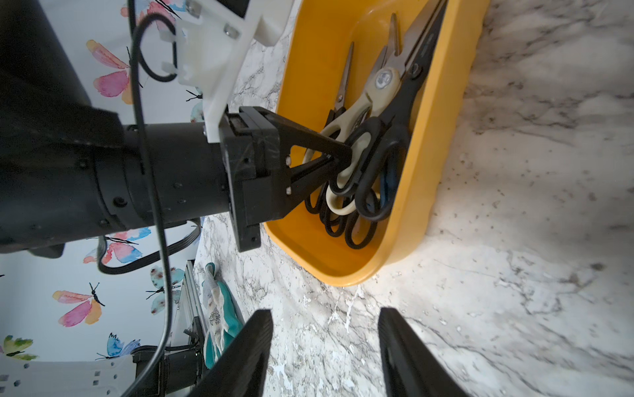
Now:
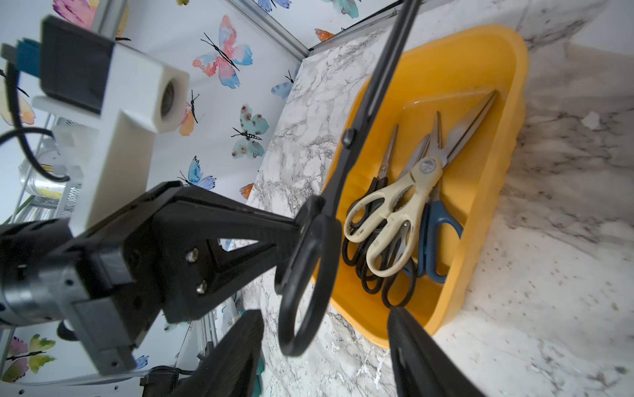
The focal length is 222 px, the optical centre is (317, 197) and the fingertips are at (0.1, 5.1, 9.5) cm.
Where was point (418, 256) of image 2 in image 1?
[380, 186]
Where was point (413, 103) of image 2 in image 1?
[368, 13]
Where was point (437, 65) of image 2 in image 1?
out of view
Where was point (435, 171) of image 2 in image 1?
[391, 83]
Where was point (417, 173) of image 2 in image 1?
[373, 90]
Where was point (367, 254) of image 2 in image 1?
[327, 195]
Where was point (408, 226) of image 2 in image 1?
[366, 154]
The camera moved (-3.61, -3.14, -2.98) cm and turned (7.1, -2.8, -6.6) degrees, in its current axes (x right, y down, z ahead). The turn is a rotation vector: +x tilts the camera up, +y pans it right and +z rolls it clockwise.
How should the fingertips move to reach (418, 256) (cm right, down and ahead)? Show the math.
Match in image 1: (380, 186)
Lens distortion: small, but non-square pixels can throw off triangulation
Depth ≈ 21.2 cm
Right of the camera ≈ 9.6 cm
Down from the camera ≈ 5.3 cm
From the fingertips = (right, down, depth) − fingertips = (9.6, 5.3, 21.2) − (0.1, 5.1, 9.5) = (9.5, 0.2, 11.7) cm
Between the fingers? no
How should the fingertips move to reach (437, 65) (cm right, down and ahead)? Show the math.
Match in image 1: out of view, so can't triangulate
Depth ≈ 22.0 cm
Right of the camera ≈ 11.8 cm
Down from the camera ≈ -12.1 cm
From the fingertips = (right, down, depth) − fingertips = (11.8, -12.1, 22.0) − (0.1, 5.1, 9.5) = (11.7, -17.2, 12.5) cm
Between the fingers? no
